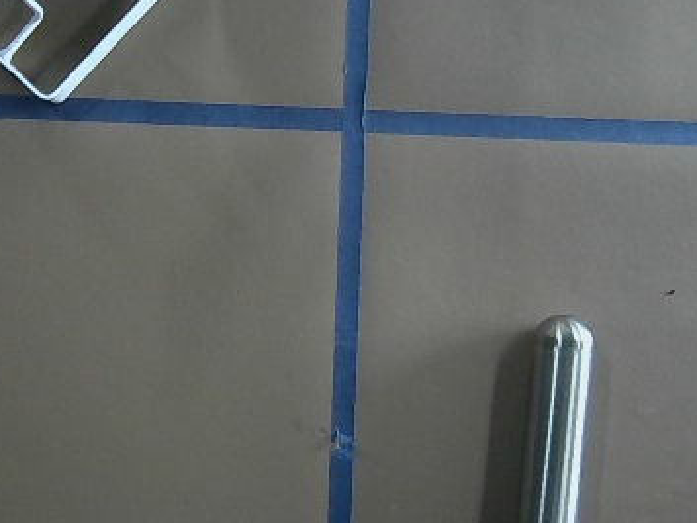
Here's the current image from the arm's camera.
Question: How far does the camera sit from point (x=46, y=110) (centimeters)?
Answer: Estimated at 36.5 cm.

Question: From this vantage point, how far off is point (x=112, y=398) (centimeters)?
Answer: It's about 37.3 cm away.

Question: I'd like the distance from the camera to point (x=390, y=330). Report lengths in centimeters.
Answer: About 37.8 cm from the camera.

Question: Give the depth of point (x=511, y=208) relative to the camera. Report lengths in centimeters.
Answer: It's 37.9 cm away.

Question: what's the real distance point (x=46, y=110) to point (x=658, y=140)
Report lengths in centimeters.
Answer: My estimate is 25.3 cm.

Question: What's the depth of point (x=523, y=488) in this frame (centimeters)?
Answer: It's roughly 37.7 cm from the lens.

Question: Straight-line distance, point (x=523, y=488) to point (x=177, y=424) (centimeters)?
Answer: Roughly 14.3 cm.

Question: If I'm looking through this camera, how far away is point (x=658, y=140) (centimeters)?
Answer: 38.1 cm or so.

